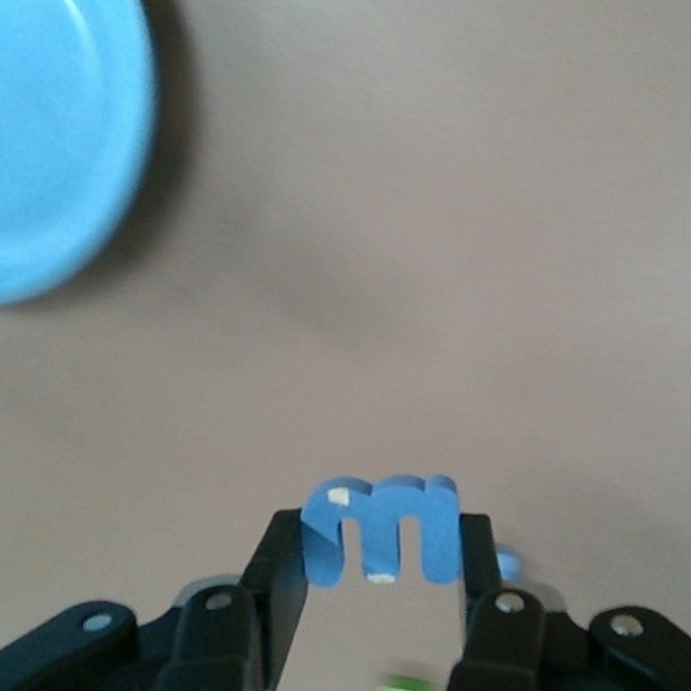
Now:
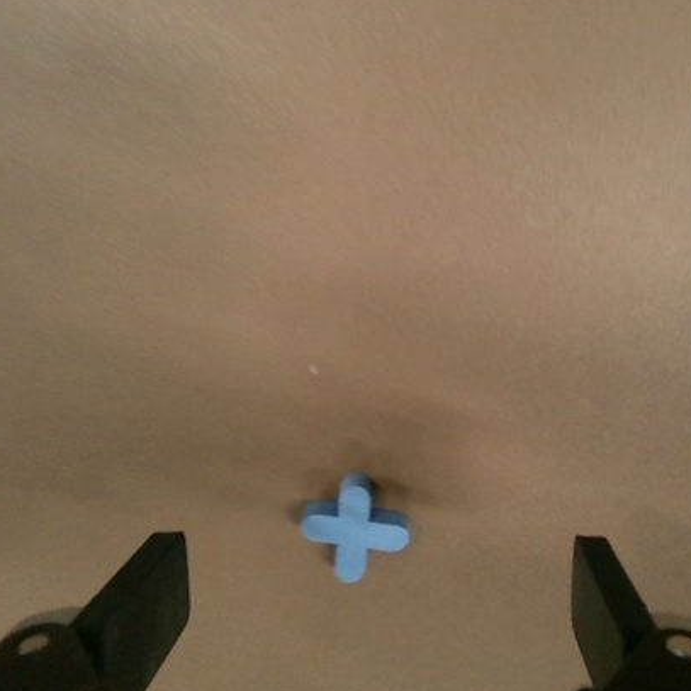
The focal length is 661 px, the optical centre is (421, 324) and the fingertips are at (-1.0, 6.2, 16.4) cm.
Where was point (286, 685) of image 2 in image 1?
[411, 650]
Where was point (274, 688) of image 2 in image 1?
[404, 647]
